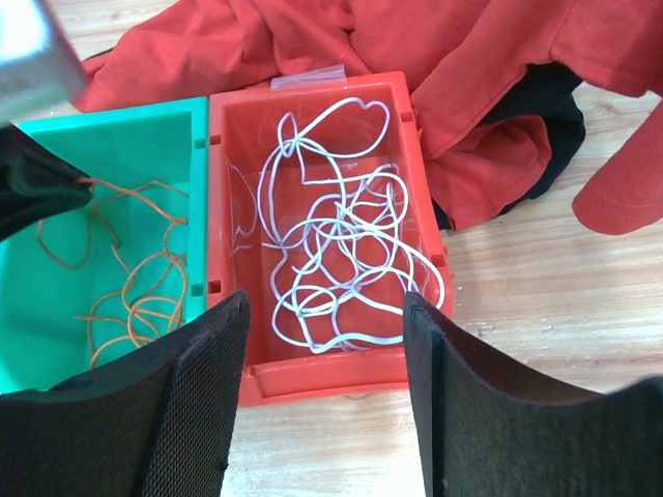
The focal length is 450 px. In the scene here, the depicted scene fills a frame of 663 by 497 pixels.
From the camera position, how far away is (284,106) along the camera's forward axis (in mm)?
271

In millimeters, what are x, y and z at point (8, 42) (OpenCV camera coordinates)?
(-75, -48, 105)

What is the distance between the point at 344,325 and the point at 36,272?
0.185 m

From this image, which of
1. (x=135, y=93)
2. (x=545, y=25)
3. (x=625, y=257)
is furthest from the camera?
(x=135, y=93)

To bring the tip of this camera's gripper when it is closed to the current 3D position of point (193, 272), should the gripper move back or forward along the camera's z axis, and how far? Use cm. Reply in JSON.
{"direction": "forward", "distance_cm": 8.2}

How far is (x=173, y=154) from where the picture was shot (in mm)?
307

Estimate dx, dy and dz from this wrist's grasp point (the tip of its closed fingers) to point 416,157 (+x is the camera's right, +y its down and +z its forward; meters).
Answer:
(0.048, -0.068, 0.094)

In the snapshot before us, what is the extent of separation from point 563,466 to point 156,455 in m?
0.063

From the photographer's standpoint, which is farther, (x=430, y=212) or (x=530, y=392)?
(x=430, y=212)

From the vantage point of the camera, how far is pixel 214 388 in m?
0.109

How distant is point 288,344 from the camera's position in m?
0.262

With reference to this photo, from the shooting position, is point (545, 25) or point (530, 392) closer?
point (530, 392)

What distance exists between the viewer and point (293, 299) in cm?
26.4

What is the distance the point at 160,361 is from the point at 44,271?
0.230 metres

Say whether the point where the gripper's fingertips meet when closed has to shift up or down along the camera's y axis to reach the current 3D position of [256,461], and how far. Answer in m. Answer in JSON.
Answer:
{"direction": "down", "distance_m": 0.109}

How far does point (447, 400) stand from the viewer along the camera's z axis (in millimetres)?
86

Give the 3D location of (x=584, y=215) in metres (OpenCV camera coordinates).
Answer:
(0.111, -0.014, 0.190)

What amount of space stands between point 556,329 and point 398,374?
0.113 m

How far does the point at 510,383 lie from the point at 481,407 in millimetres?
11

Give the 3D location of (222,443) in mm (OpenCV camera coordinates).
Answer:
(-28, 50, 116)

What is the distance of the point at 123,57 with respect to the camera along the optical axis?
34.2 centimetres

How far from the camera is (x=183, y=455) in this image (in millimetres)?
89

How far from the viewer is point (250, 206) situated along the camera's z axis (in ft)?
0.969

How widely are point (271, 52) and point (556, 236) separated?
0.804 feet

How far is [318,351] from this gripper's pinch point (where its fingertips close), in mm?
99

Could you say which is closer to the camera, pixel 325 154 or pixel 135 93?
pixel 325 154

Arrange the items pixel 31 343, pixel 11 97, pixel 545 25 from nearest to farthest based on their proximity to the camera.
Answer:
1. pixel 11 97
2. pixel 545 25
3. pixel 31 343
